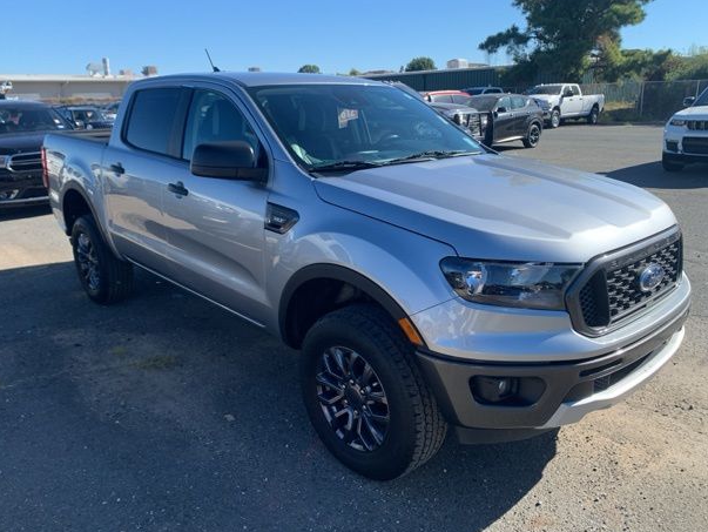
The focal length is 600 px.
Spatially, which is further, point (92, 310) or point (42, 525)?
point (92, 310)

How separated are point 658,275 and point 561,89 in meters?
27.8

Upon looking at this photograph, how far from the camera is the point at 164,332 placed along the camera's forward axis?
487 centimetres

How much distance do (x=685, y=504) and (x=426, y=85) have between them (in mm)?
48374

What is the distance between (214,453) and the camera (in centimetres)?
321

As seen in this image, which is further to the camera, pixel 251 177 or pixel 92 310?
pixel 92 310

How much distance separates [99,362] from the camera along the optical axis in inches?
171

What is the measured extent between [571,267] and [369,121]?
75.0 inches

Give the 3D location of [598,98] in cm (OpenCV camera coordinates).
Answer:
(1219, -839, 2999)

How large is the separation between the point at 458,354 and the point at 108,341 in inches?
129

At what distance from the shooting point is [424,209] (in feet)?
8.77

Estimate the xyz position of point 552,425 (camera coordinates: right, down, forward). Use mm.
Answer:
(827, 665, 2511)

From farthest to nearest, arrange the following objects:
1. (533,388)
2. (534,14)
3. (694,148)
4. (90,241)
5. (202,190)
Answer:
(534,14) → (694,148) → (90,241) → (202,190) → (533,388)

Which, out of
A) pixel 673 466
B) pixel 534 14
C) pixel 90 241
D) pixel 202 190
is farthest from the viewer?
pixel 534 14

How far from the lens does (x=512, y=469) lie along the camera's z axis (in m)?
3.05

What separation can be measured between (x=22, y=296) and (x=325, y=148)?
13.1 feet

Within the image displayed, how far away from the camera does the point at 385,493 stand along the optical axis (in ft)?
9.43

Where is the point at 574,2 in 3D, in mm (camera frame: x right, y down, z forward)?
(13063, -15571, 35501)

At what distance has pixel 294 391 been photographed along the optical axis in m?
3.87

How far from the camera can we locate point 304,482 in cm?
297

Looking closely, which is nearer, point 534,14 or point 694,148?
point 694,148

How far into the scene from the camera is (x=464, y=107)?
17862 mm

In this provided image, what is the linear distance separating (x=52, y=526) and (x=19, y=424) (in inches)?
42.9
